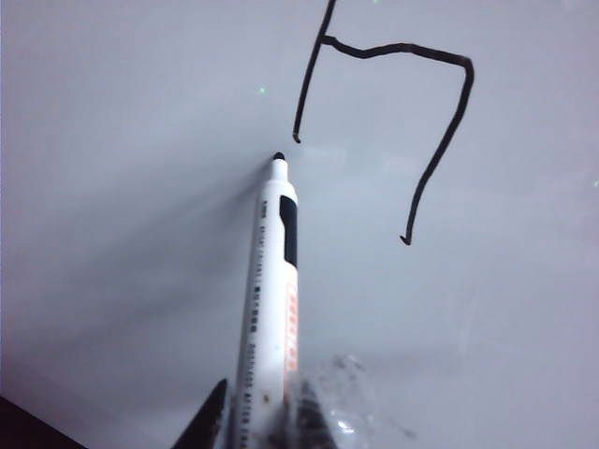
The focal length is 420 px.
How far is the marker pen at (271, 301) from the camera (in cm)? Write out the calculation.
Actual size: about 1.4 cm
Opposite edges: (245, 299), (296, 304)
Apparent size = sqrt((296 - 245)^2 + (304 - 299)^2) = 51 px
Distance = focal length * actual size / apparent size = 420 * 1.4 / 51 = 11.5 cm
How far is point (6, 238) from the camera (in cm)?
29.0
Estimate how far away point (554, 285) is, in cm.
15.2
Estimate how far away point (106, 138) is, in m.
0.21
